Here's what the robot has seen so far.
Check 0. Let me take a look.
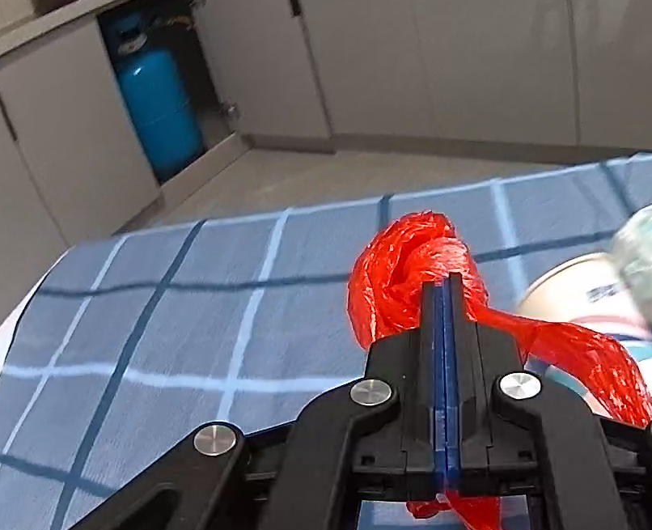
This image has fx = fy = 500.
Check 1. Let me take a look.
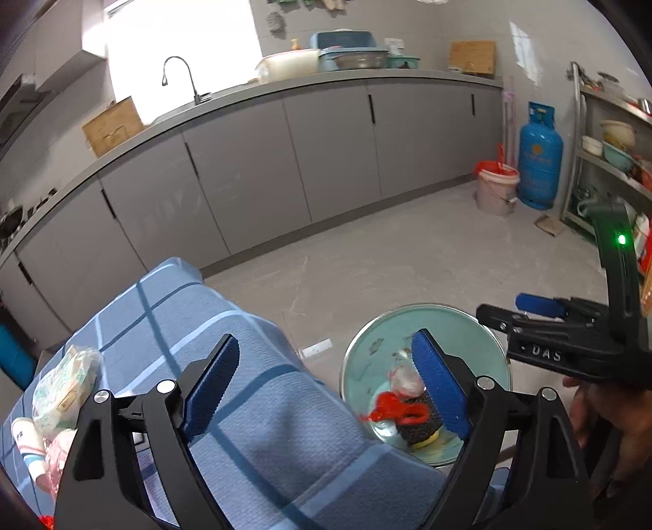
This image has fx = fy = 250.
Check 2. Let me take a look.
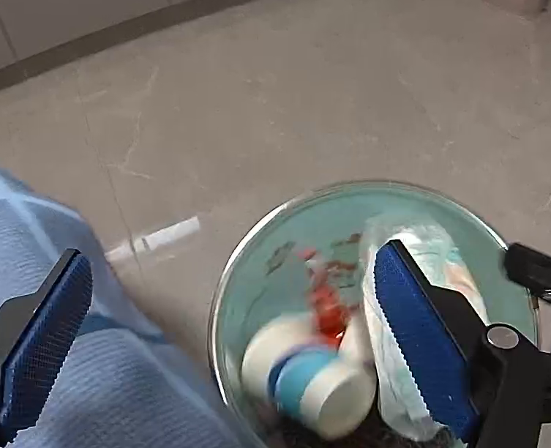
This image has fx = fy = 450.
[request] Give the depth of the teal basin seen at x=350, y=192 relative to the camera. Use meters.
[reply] 0.32m.
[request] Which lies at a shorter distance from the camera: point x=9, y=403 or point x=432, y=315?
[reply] Point x=9, y=403.
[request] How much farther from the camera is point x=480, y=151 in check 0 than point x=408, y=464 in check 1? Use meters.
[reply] 1.25m.
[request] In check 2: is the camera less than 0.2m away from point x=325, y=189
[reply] No.
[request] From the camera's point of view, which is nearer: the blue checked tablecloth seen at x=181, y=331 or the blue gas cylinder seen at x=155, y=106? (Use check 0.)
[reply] The blue checked tablecloth.
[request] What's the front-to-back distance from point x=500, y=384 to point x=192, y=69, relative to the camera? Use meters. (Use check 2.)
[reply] 0.95m.
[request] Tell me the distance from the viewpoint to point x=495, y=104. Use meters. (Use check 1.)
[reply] 1.20m.
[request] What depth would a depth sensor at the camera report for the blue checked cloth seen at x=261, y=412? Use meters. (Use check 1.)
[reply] 0.17m.
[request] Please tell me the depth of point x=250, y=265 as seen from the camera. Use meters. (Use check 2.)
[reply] 0.32m.
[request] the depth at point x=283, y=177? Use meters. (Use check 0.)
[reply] 1.71m.
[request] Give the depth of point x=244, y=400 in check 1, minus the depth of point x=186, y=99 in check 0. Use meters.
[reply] -1.63m.
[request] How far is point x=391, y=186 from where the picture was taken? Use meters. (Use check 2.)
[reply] 0.32m.
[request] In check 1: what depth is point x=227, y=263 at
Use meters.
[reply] 1.18m.
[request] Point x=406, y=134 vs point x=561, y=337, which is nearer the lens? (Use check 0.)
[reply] Point x=561, y=337.
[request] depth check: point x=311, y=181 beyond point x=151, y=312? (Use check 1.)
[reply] Yes.
